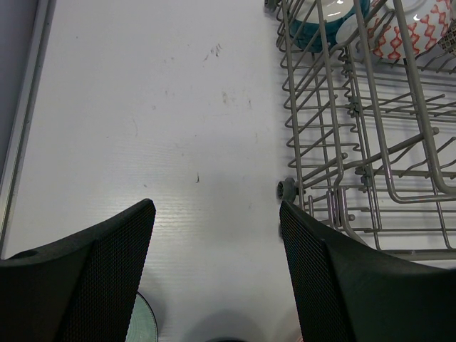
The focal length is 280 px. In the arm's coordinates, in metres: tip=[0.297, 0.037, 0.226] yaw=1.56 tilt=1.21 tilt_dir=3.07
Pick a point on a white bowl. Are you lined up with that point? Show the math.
White bowl: pixel (428, 17)
Where the gripper would land if lowered straight down: (193, 241)
Gap right in the picture ≈ 0.291 m
Gap up in the picture ≈ 0.288 m
Picture right, in the arm's axes = (cos(yaw), sin(yaw)) = (cos(1.56), sin(1.56)) = (0.011, 1.000)
Picture up, in the arm's axes = (-sin(yaw), cos(yaw)) = (-1.000, 0.011)
Move = gap right * picture right + gap up * picture up = 0.291 * (0.011, 1.000) + 0.288 * (-1.000, 0.011) = (-0.285, 0.294) m
Target = tip + move = (0.297, 0.037) + (-0.285, 0.294) = (0.012, 0.331) m
Length of the move = sqrt((-0.285)^2 + 0.294^2) = 0.409 m
Lined up (within 0.02 m)? 0.409 >= 0.02, so no
